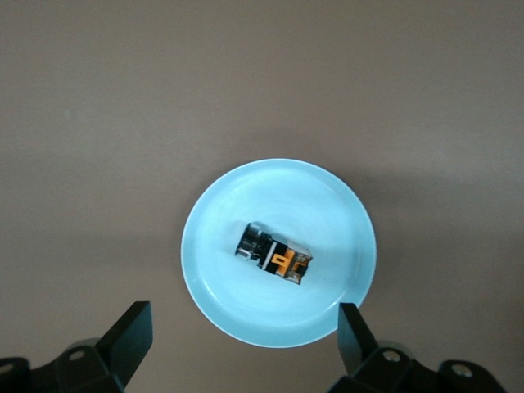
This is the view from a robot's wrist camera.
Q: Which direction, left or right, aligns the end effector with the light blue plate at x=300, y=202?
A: Right.
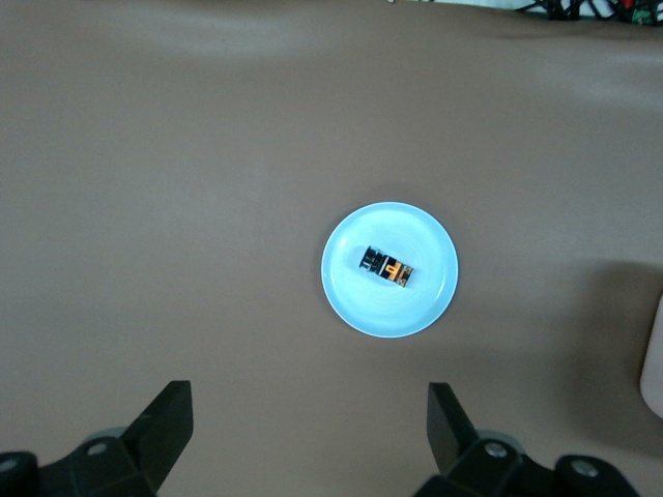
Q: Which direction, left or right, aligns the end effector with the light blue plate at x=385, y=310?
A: Right.
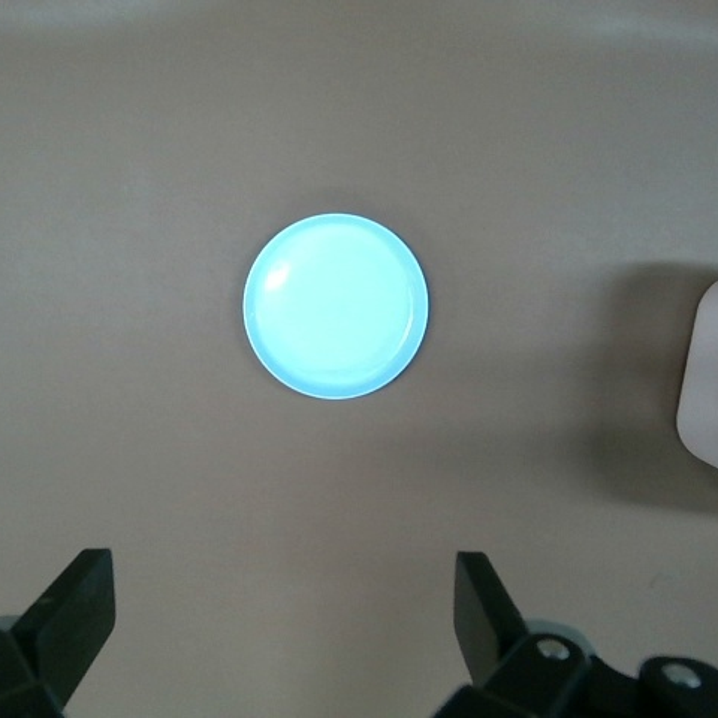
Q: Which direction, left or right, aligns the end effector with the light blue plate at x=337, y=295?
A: Right.
